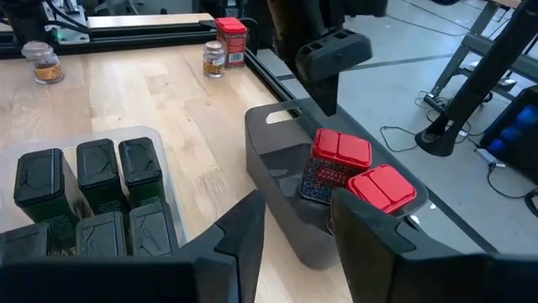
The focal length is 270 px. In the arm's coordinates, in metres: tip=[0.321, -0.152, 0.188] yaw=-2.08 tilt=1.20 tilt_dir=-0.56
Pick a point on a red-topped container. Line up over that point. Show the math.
Red-topped container: pixel (340, 151)
Going straight down, the gripper lands: below the picture
Gap right in the picture ~ 0.081 m
Gap up in the picture ~ 0.156 m
Picture right, in the arm's axes = (cos(yaw), sin(yaw)) = (cos(-2.08), sin(-2.08)) = (-0.487, -0.873)
Picture up, in the arm's axes = (-sin(yaw), cos(yaw)) = (0.873, -0.487)
Move = gap right * picture right + gap up * picture up = 0.081 * (-0.487, -0.873) + 0.156 * (0.873, -0.487) = (0.097, -0.147) m
New position = tip + move = (0.321, -0.152) + (0.097, -0.147) = (0.418, -0.299) m
Distance to move = sqrt(0.097**2 + (-0.147)**2) = 0.176 m
Lined up to begin with (within 0.02 m)? 0.176 >= 0.02, so no
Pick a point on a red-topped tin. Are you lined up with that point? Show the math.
Red-topped tin: pixel (380, 185)
Going straight down, the gripper lands: below the picture
Gap right in the picture ~ 0.115 m
Gap up in the picture ~ 0.114 m
Picture right, in the arm's axes = (cos(yaw), sin(yaw)) = (cos(-2.08), sin(-2.08)) = (-0.487, -0.873)
Picture up, in the arm's axes = (-sin(yaw), cos(yaw)) = (0.873, -0.487)
Move = gap right * picture right + gap up * picture up = 0.115 * (-0.487, -0.873) + 0.114 * (0.873, -0.487) = (0.044, -0.156) m
New position = tip + move = (0.321, -0.152) + (0.044, -0.156) = (0.365, -0.308) m
Distance to move = sqrt(0.044**2 + (-0.156)**2) = 0.162 m
Lined up (within 0.02 m)? 0.162 >= 0.02, so no
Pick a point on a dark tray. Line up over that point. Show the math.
Dark tray: pixel (279, 141)
Going straight down, the gripper lands: below the picture
Gap right in the picture ~ 0.024 m
Gap up in the picture ~ 0.247 m
Picture right, in the arm's axes = (cos(yaw), sin(yaw)) = (cos(-2.08), sin(-2.08)) = (-0.487, -0.873)
Picture up, in the arm's axes = (-sin(yaw), cos(yaw)) = (0.873, -0.487)
Move = gap right * picture right + gap up * picture up = 0.024 * (-0.487, -0.873) + 0.247 * (0.873, -0.487) = (0.204, -0.141) m
New position = tip + move = (0.321, -0.152) + (0.204, -0.141) = (0.525, -0.293) m
Distance to move = sqrt(0.204**2 + (-0.141)**2) = 0.248 m
Lined up to begin with (within 0.02 m)? 0.248 >= 0.02, so no
